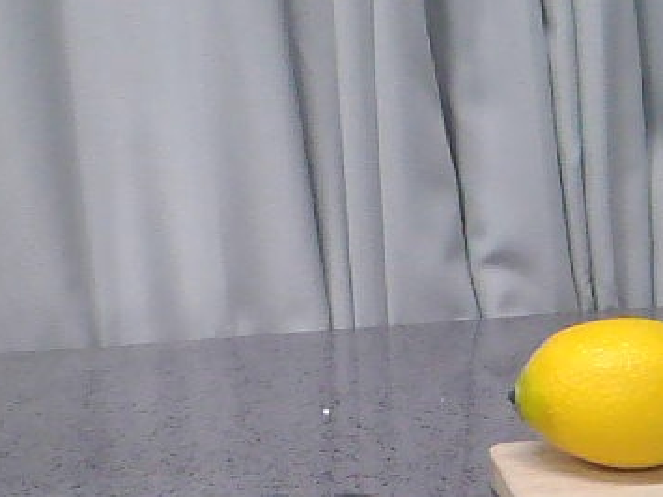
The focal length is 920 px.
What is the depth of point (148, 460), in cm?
50.3
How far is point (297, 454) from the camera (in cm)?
49.8
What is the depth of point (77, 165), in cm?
73.9
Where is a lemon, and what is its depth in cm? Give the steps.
Pixel: (628, 393)
Edges: (625, 316), (625, 468)
Span in pixels = 468 - 316 = 152 px
True span ≈ 6.5 cm
Distance from the camera = focal length × true span / span in pixels = 920 × 6.5 / 152 = 39.3 cm
